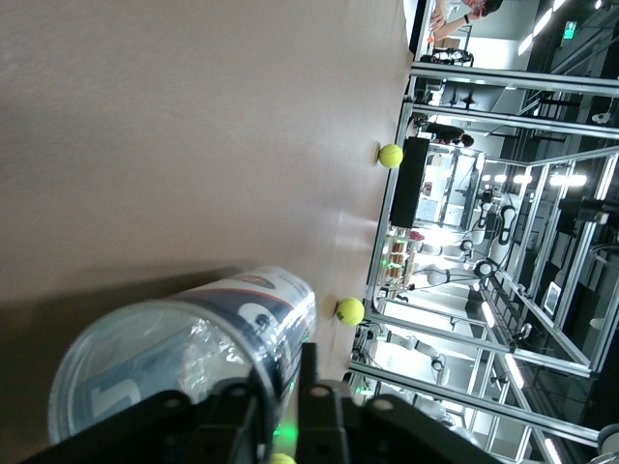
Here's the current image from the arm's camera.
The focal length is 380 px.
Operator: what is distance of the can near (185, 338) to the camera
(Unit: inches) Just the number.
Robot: 7.7
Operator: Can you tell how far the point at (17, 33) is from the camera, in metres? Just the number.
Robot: 0.117
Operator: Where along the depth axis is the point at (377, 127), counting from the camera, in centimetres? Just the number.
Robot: 94.8
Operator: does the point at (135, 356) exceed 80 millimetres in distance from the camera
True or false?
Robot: True
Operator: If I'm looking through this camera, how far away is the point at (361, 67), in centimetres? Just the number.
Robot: 61.1
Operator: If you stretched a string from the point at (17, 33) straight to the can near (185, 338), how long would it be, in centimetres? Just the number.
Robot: 14.3
